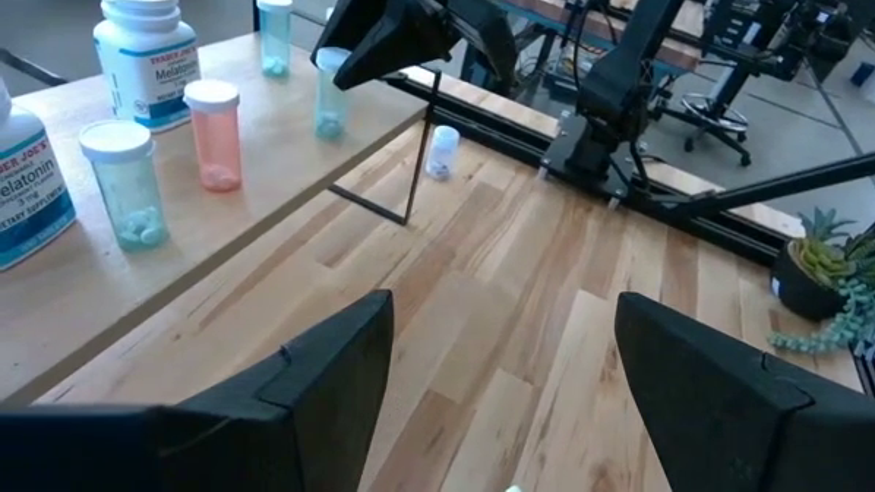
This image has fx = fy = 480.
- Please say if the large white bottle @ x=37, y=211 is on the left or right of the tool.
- Left.
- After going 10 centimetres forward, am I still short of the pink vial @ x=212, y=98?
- Yes.
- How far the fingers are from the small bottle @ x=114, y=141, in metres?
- 0.202 metres.
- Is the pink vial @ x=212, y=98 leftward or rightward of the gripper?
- Left.
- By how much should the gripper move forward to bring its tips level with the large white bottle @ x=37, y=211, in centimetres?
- 11.1 centimetres.
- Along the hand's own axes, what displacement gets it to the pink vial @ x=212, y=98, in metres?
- Left by 0.147 metres, up by 0.037 metres, forward by 0.161 metres.
